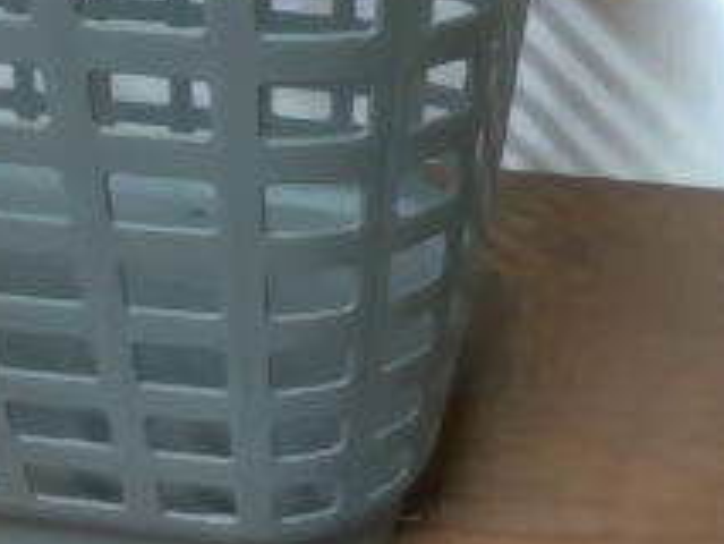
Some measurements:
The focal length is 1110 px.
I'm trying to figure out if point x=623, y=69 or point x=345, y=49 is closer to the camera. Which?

point x=345, y=49

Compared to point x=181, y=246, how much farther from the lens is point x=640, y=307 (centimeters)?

24.5 cm

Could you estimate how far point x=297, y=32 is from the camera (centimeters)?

22.7 cm

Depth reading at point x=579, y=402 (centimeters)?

42.7 cm

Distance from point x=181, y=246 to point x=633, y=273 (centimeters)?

32.3 cm

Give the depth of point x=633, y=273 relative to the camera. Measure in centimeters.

52.2 cm

